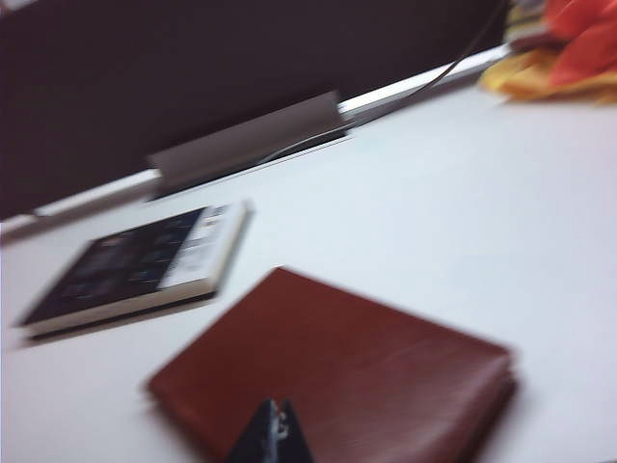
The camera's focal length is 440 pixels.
(1) What distance is the black book at [136, 265] from the camera at?
Solution: 20 inches.
(2) Depth reading at the red book at [337, 371]?
Solution: 11 inches.
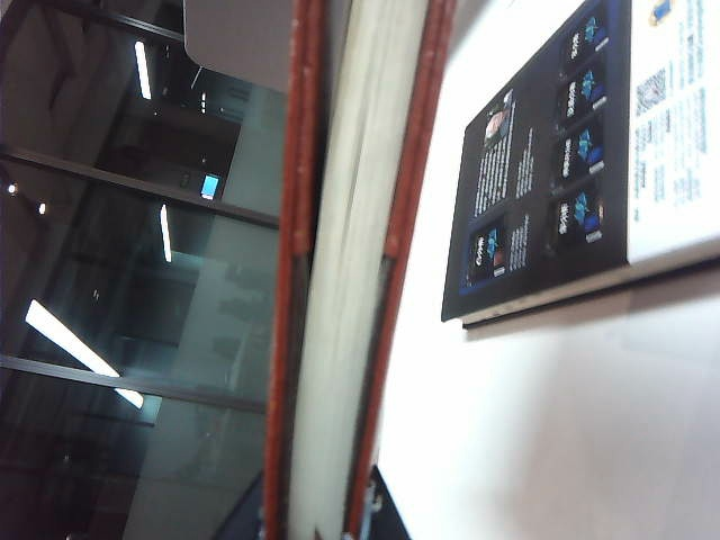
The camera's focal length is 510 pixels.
(3) What distance is the red book at [354, 281] from the camera at?
Solution: 3 inches.
(4) Depth reading at the surface at [57, 215]?
Solution: 130 inches.
